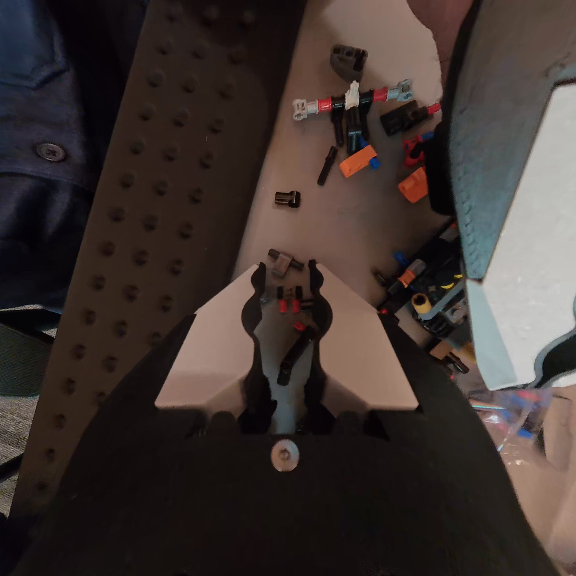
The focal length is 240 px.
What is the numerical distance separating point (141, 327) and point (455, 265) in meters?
0.174

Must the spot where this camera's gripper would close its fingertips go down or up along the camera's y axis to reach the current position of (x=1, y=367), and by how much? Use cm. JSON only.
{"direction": "down", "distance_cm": 10.2}

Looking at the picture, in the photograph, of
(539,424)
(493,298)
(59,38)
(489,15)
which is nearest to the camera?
(489,15)

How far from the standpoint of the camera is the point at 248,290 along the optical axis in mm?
106

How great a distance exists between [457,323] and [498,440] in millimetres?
79

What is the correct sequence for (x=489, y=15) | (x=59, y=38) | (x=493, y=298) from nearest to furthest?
(x=489, y=15) → (x=493, y=298) → (x=59, y=38)

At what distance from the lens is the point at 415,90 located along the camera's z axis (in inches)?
6.07

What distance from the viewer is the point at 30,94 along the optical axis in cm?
15.9

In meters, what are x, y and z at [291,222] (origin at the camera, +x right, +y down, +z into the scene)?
(0.002, -0.043, 0.159)

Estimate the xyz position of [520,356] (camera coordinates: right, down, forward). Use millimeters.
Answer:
(70, 21, 73)

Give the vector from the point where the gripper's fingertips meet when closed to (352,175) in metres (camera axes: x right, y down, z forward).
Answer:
(0.041, -0.058, 0.004)

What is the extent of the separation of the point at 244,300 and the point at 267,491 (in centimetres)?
6.5

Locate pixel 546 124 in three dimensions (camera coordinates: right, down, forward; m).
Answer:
(0.045, -0.029, 0.042)

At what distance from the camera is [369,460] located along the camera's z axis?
0.049 meters

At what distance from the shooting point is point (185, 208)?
5.64 inches

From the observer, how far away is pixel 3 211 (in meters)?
0.150

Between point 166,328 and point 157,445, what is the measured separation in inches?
3.79

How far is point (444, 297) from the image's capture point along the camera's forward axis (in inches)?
4.70

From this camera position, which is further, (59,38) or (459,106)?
(59,38)

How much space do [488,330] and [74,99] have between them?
274 millimetres

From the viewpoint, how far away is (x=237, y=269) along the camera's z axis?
0.162m

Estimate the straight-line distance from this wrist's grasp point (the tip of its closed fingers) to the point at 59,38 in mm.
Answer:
224

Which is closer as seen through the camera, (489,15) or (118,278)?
(489,15)

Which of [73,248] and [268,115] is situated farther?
[73,248]

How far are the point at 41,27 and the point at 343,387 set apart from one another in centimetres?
28.3

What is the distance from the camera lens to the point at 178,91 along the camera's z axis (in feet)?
0.484

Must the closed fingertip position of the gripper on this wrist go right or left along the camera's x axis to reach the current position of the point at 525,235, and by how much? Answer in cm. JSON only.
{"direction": "right", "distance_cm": 5.2}
